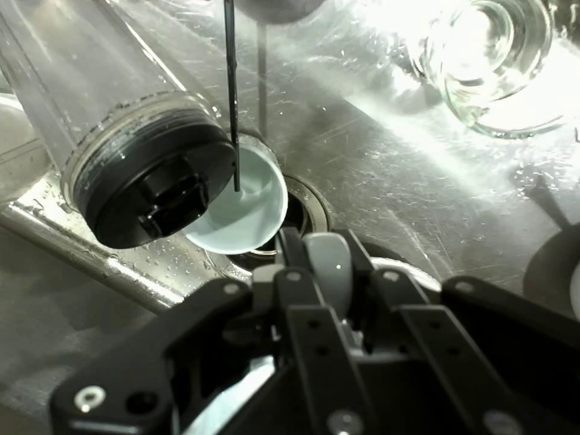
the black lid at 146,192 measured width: 90 mm
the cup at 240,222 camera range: 371 mm
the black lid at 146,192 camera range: 223 mm
